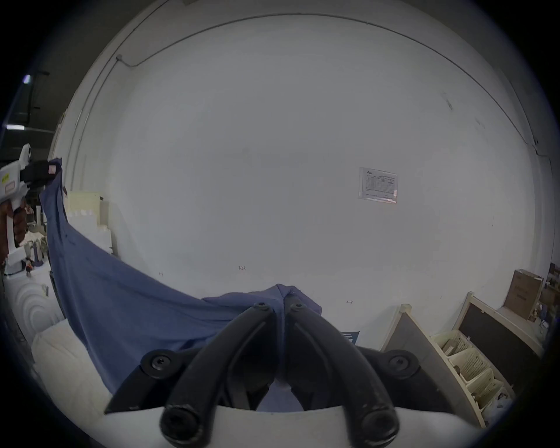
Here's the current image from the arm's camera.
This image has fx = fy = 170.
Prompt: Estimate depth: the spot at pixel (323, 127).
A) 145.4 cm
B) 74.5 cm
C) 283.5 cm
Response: B) 74.5 cm

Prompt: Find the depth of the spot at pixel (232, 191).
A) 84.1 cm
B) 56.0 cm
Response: A) 84.1 cm

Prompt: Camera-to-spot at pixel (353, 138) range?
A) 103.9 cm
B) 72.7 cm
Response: B) 72.7 cm

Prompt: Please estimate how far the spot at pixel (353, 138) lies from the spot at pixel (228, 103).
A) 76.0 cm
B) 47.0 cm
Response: A) 76.0 cm

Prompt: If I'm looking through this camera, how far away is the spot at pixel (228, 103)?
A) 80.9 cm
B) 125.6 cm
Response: A) 80.9 cm

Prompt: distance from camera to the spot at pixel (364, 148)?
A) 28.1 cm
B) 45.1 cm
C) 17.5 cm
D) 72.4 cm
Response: D) 72.4 cm

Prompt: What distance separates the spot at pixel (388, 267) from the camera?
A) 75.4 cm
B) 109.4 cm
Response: A) 75.4 cm

